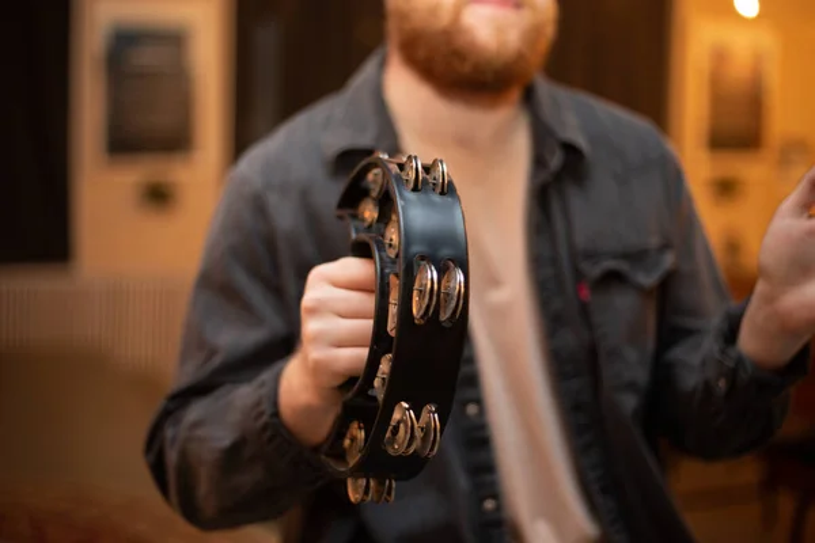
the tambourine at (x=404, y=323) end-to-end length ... 250 millimetres
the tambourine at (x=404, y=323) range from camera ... 1041 millimetres
